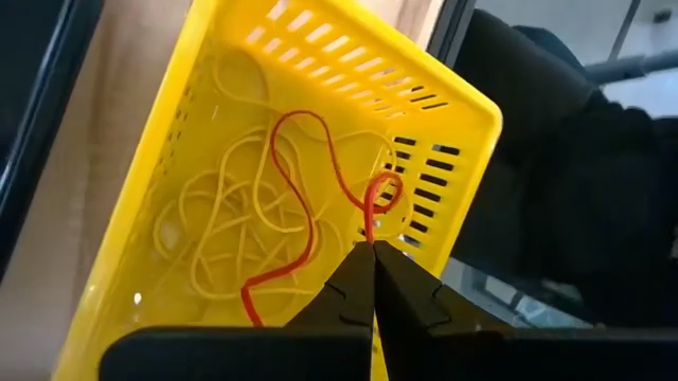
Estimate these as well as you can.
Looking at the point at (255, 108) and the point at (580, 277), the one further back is the point at (580, 277).
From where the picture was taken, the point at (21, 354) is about 0.125 m away.
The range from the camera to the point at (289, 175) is 0.153 m.
